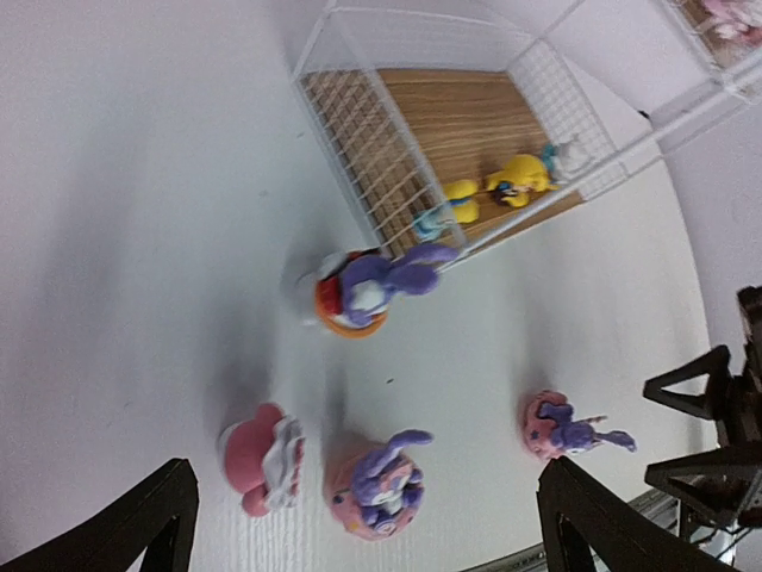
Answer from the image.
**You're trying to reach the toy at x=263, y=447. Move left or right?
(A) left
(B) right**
(A)

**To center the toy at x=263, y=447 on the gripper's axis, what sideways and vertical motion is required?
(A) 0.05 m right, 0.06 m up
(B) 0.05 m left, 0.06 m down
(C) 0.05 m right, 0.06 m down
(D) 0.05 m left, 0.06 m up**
(B)

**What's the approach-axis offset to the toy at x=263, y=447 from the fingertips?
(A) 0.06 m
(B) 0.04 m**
(A)

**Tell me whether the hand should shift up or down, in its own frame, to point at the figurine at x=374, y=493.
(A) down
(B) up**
(A)

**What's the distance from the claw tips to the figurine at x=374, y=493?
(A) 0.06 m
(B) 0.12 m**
(B)

